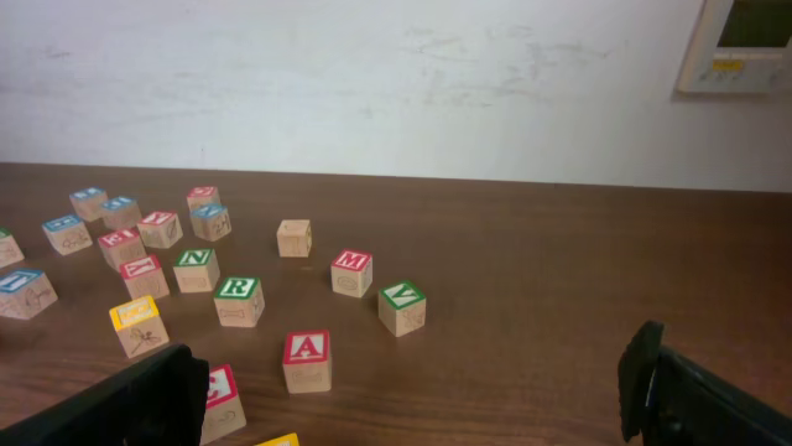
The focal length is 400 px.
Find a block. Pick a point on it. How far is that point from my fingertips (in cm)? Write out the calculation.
Where the fingertips would meet: pixel (391, 369), depth ≈ 9.5 cm
Block: pixel (306, 352), depth ≈ 28.0 cm
Ahead = object depth − fingertip depth = 28.0 − 9.5 = 18.5 cm
Right of the fingertips ≈ -6.0 cm
Down from the fingertips ≈ 5.6 cm
Total distance = √(ahead² + right² + down²) = √(18.5² + (-6.0)² + 5.6²) = 20.2 cm
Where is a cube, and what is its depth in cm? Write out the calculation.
Pixel: (29, 295)
Edges: (29, 269), (29, 319)
Apparent size = 319 − 269 = 50 px
Physical size ≈ 4.4 cm
Depth = focal length × physical size ÷ apparent size = 400 × 4.4 ÷ 50 = 35.2 cm
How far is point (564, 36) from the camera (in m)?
0.512
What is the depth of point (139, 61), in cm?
57.3
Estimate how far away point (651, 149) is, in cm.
57.2
